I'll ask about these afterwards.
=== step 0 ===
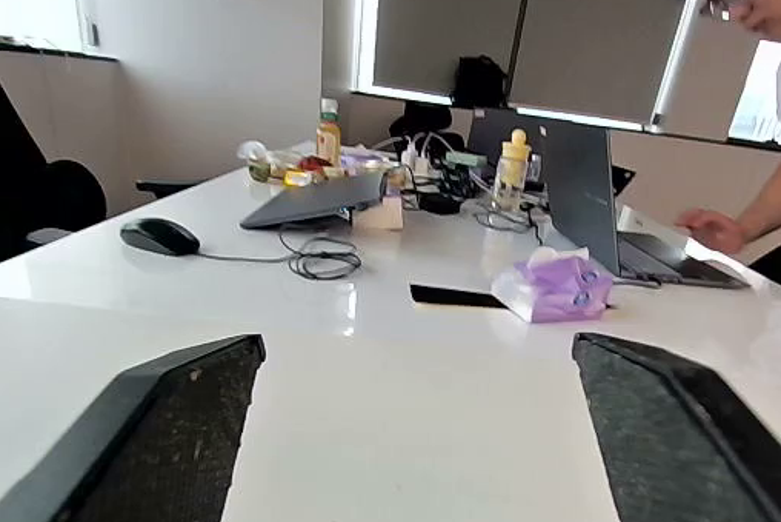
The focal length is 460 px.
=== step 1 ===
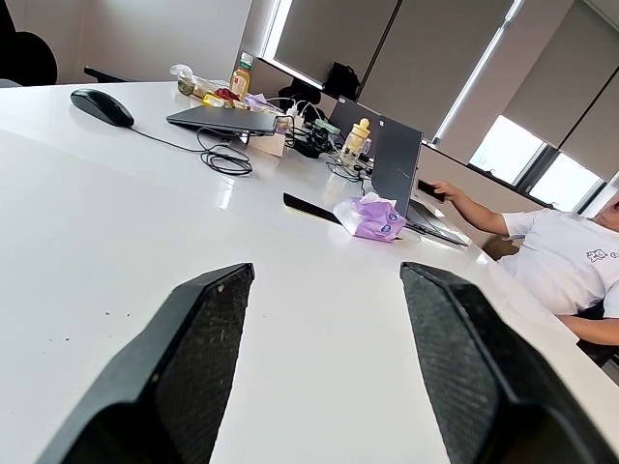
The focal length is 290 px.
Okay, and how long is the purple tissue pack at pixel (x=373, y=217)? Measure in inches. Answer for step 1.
5.9 inches

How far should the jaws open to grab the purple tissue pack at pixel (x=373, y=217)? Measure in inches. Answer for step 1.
3.7 inches

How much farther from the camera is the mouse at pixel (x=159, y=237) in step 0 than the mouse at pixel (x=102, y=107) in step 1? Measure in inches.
4.7 inches

